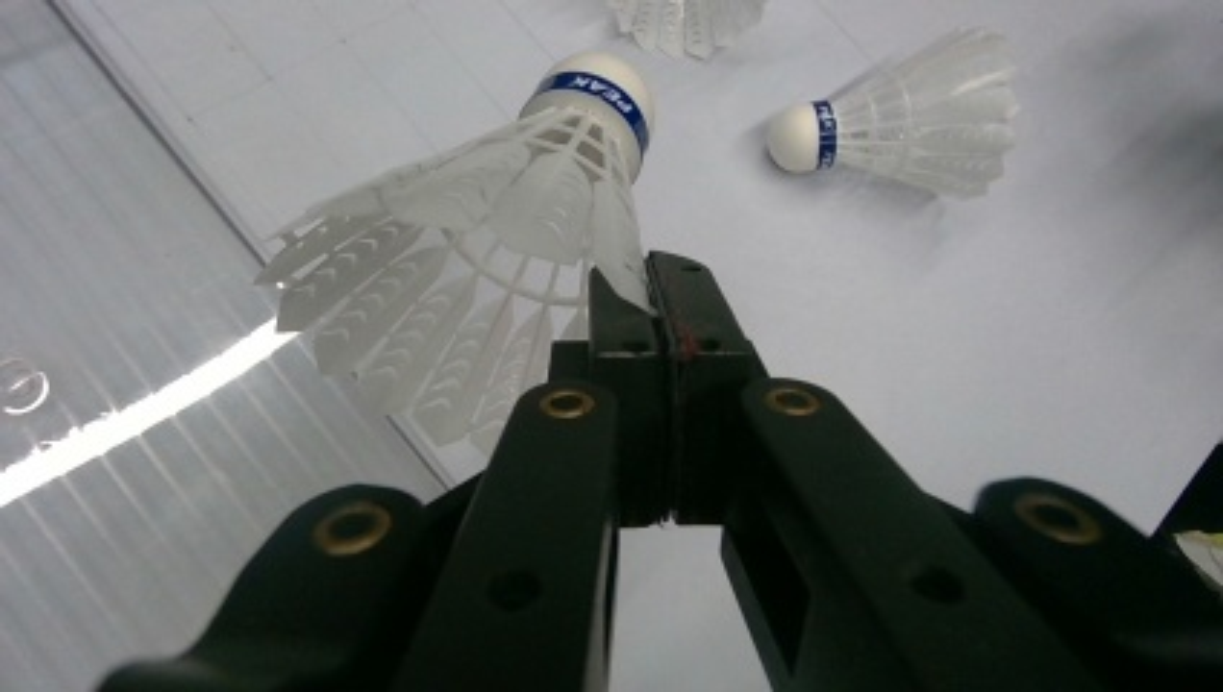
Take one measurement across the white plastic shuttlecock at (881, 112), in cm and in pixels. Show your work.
Physical size ~ 7.8 cm
Edges: (783, 112), (1016, 112)
Apparent size = 1016 - 783 = 233 px
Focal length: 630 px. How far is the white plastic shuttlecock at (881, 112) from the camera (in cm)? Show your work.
Depth = focal length * physical size / apparent size = 630 * 7.8 / 233 = 21.1 cm
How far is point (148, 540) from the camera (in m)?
0.18
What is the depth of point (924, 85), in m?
0.22
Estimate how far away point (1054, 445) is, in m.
0.25
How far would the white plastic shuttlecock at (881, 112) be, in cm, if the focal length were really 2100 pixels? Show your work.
Depth = focal length * physical size / apparent size = 2100 * 7.8 / 233 = 70.3 cm
